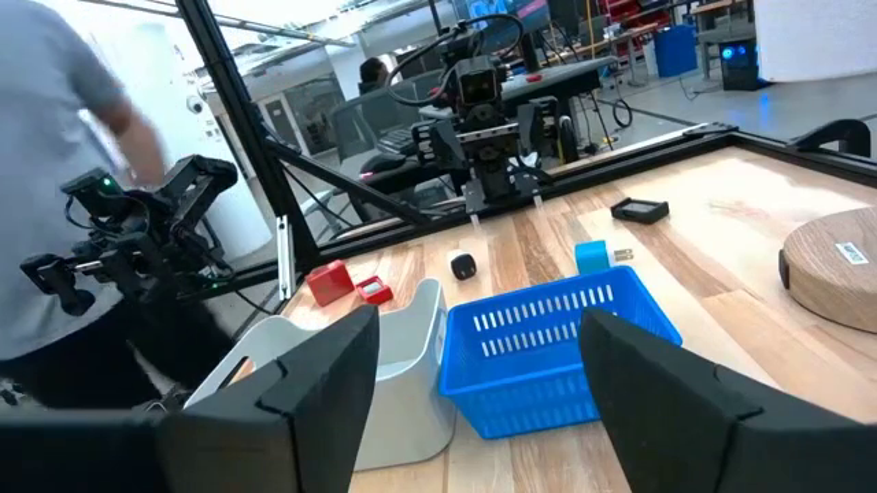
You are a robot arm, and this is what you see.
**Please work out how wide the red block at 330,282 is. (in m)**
The red block at 330,282 is roughly 0.054 m across.

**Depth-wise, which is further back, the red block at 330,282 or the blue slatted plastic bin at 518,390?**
Of the red block at 330,282 and the blue slatted plastic bin at 518,390, the camera is farther from the red block.

